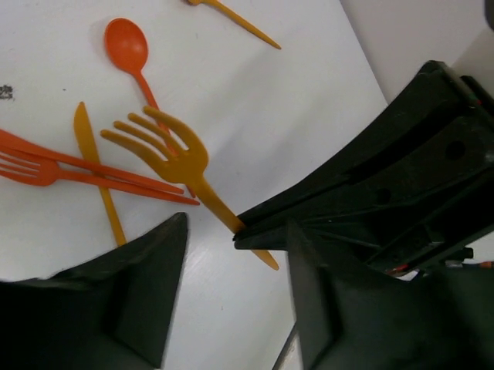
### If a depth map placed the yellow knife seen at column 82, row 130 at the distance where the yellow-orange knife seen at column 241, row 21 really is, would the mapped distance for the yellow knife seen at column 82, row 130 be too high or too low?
Too high.

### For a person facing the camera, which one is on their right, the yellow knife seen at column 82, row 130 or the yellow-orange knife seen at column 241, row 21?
The yellow knife.

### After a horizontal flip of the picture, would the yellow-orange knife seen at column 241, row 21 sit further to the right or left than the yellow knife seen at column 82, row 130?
Left.

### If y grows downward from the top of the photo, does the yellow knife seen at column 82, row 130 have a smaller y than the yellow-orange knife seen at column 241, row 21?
No.

